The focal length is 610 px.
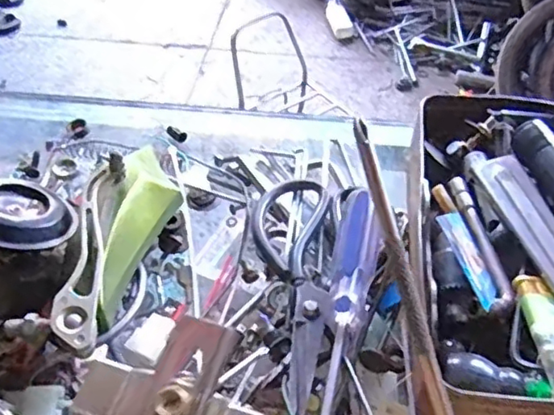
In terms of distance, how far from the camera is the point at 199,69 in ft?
7.481

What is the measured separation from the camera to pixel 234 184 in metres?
0.473

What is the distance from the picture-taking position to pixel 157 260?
1.373ft

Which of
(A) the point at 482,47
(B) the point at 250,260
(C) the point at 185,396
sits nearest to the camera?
(C) the point at 185,396

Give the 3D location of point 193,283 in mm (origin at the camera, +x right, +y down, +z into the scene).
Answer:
(-54, 50, 404)

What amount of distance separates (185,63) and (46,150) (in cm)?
185.6

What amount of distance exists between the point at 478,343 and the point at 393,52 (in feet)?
7.335

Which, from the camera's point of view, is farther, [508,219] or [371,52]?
[371,52]

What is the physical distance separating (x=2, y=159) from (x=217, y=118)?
0.557 ft

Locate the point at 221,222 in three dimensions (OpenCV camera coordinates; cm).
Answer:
(-4.0, 1.1, 44.9)

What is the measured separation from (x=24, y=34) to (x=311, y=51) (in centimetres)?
116.8

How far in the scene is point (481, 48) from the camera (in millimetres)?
2345

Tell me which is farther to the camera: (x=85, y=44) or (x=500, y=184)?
(x=85, y=44)

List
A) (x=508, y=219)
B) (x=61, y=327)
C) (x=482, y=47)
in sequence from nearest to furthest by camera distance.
(x=61, y=327) → (x=508, y=219) → (x=482, y=47)

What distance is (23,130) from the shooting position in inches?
20.50

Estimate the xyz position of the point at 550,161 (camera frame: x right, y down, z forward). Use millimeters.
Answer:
(174, -29, 379)

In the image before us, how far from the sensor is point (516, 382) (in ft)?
1.013

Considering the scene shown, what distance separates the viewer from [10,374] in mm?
345

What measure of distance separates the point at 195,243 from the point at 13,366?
13.8 centimetres

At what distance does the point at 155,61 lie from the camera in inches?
89.53

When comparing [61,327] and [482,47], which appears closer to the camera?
[61,327]

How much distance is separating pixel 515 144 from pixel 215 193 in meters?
0.218

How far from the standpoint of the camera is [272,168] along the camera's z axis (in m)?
0.482
